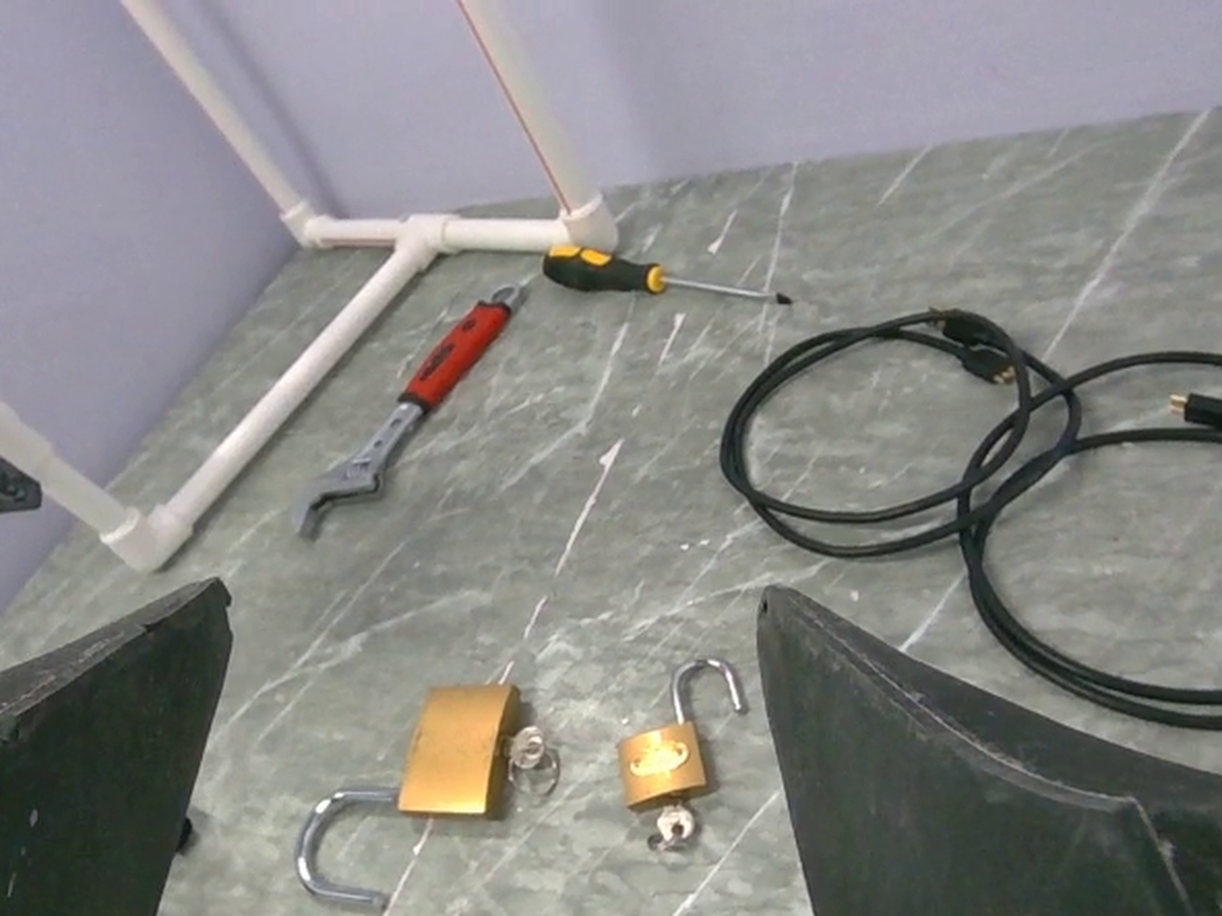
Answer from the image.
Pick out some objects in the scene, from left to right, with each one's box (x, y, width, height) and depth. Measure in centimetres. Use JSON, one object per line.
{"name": "red adjustable wrench", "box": [296, 285, 229, 253], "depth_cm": 65.8}
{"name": "brass padlock", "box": [296, 684, 264, 226], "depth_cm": 43.4}
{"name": "yellow black screwdriver", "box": [542, 244, 250, 62], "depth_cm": 65.2}
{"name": "brass padlock", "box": [618, 658, 128, 153], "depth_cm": 38.9}

